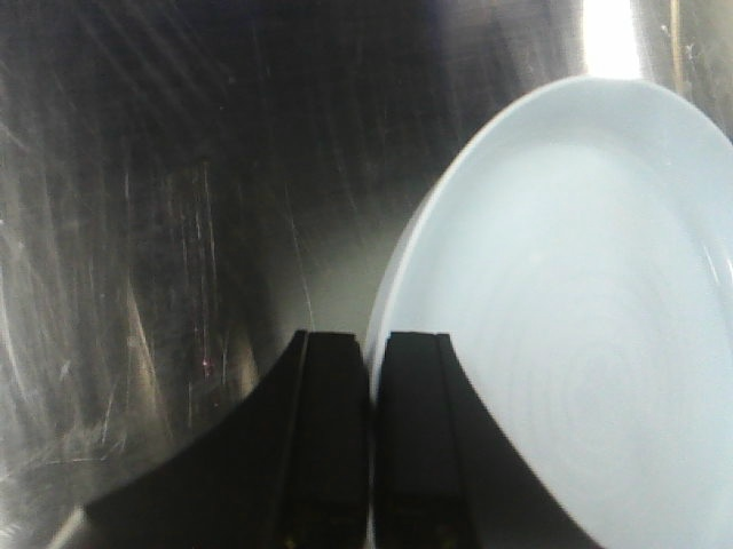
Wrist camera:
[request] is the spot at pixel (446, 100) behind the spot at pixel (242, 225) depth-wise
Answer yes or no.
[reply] yes
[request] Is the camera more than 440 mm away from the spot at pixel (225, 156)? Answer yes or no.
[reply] no
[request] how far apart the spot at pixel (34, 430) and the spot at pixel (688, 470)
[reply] 201 mm
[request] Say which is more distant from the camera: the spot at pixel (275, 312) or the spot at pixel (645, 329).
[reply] the spot at pixel (275, 312)
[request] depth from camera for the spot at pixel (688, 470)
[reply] 175 mm
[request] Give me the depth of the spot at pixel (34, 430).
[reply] 177 mm
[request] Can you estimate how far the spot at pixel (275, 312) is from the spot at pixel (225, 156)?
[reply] 61 mm
